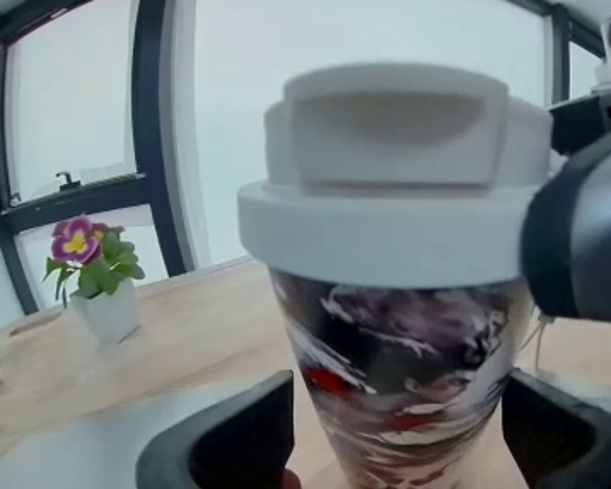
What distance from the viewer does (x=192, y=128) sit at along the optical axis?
0.888 m

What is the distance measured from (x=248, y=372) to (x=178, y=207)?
809 millimetres

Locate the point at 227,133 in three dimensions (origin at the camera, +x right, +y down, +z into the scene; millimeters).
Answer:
(-281, -376, 895)

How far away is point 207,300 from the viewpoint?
1.278 ft

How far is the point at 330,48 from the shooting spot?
2.599 feet

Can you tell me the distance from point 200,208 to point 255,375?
84.8 cm

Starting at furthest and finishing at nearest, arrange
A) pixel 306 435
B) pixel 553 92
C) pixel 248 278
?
pixel 553 92
pixel 248 278
pixel 306 435

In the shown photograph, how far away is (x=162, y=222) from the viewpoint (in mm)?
881

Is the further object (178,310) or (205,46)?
(205,46)

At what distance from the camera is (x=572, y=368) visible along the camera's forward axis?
0.137 metres

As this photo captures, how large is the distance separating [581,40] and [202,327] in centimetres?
187.3

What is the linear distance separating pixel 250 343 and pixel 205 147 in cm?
81.9

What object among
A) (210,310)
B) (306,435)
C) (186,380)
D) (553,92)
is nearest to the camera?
(306,435)

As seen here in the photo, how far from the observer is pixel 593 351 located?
0.140 metres

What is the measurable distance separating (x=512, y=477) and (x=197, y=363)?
0.952 ft

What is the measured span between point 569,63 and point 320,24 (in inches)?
46.59

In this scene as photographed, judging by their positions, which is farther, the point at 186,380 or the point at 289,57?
the point at 289,57

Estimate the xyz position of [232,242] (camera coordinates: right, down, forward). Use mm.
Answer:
(-274, -7, 1016)

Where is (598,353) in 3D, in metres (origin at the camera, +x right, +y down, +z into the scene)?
(0.282, 0.117, 0.135)

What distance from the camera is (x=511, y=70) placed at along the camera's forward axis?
758 mm

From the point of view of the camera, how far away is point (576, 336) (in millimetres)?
167

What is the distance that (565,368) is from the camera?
0.460 feet

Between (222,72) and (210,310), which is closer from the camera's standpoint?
(210,310)
